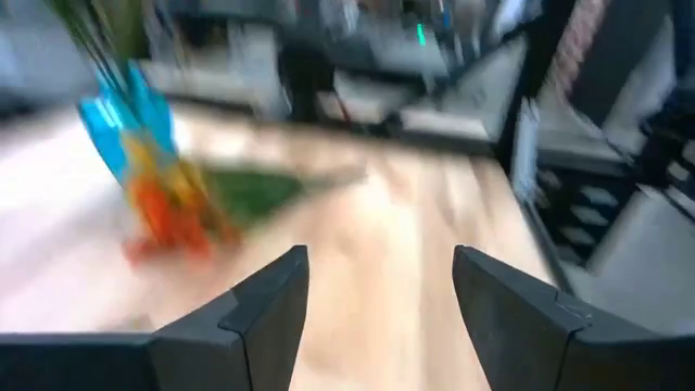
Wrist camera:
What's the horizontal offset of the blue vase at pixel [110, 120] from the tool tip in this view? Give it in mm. Left 269 mm
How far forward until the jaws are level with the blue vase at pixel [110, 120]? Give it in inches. 11.1 in
